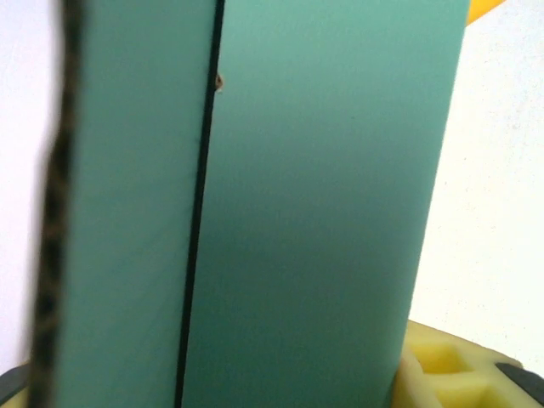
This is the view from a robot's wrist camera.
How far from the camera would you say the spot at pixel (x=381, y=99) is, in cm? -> Roughly 5.9 cm from the viewpoint.
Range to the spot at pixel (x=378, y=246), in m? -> The depth is 0.062 m.
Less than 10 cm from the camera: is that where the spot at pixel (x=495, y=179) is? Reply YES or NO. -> NO
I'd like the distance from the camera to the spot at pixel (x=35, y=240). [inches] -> Roughly 16.5 in.
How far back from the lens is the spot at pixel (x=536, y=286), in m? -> The spot at pixel (x=536, y=286) sits about 0.163 m away.
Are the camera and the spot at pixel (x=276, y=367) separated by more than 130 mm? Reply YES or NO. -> NO
